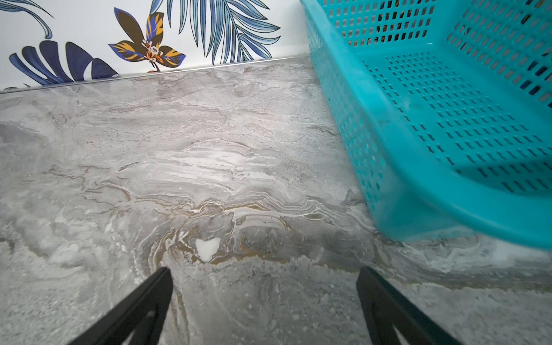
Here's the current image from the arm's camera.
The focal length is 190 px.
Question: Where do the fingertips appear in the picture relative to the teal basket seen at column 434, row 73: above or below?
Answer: below

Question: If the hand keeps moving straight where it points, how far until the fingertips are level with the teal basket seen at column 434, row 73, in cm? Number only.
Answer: 23.2

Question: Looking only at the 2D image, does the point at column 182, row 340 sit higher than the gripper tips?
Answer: no

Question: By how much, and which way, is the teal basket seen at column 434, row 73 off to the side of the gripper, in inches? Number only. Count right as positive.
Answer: 9.0

